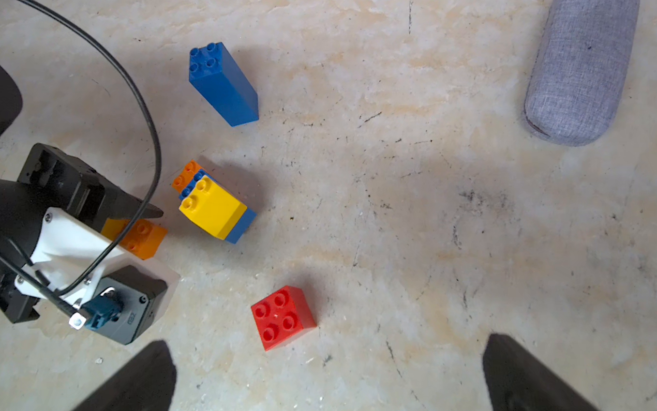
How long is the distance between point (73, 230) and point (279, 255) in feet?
0.498

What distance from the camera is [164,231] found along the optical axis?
326 mm

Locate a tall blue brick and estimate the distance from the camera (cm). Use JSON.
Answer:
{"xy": [223, 84], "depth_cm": 28.9}

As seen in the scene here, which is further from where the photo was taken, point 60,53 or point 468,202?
point 60,53

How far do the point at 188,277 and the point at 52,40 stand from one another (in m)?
0.424

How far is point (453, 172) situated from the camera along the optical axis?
0.938ft

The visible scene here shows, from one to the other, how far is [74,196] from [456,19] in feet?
1.220

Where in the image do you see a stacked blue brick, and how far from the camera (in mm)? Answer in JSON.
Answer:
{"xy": [243, 223], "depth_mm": 288}

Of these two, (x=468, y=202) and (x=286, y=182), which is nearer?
(x=468, y=202)

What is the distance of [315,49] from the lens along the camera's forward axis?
0.357 meters

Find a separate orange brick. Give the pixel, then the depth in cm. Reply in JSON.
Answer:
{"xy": [139, 238], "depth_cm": 30.8}

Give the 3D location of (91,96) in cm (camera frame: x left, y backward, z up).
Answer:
(30.7, -41.0, 13.3)

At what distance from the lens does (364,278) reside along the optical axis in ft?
0.911

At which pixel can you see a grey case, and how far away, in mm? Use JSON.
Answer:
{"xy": [583, 54], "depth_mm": 250}

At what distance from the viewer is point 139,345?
301 millimetres

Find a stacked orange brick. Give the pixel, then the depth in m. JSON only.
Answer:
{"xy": [186, 174], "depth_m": 0.319}

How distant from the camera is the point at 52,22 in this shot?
47.3cm

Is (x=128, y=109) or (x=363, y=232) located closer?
(x=363, y=232)

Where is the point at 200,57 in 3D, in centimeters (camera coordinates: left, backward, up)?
(11.5, -28.2, 12.4)

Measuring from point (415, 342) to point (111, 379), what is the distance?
8.75 inches

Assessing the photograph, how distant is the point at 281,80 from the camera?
1.163 ft

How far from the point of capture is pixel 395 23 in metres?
0.344
